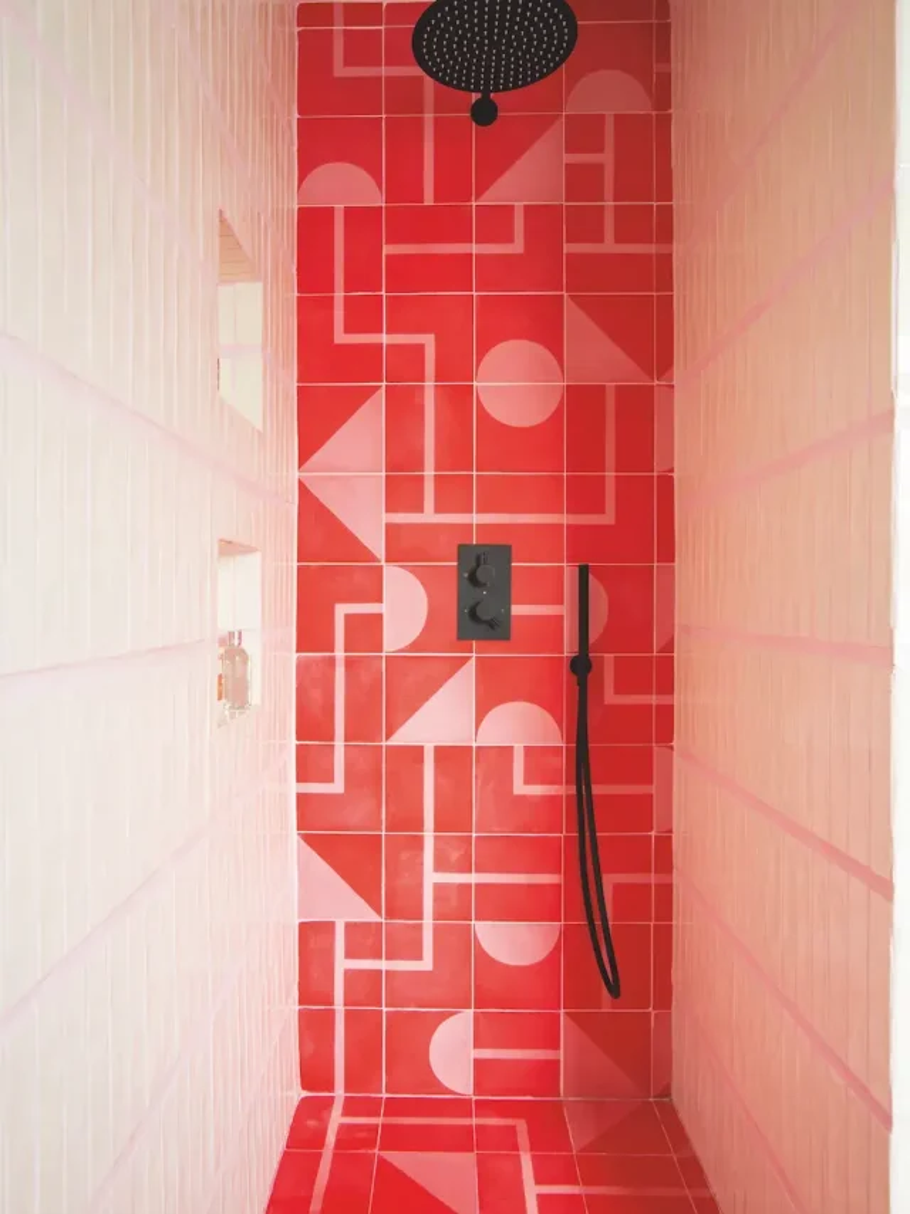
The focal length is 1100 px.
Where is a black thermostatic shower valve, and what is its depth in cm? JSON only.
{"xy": [484, 591], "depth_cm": 253.2}
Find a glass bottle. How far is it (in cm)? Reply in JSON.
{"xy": [236, 675], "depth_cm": 212.6}
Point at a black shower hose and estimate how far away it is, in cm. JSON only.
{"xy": [586, 813], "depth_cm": 255.2}
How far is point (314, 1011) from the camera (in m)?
2.55
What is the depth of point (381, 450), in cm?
254.1
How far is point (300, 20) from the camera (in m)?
2.53
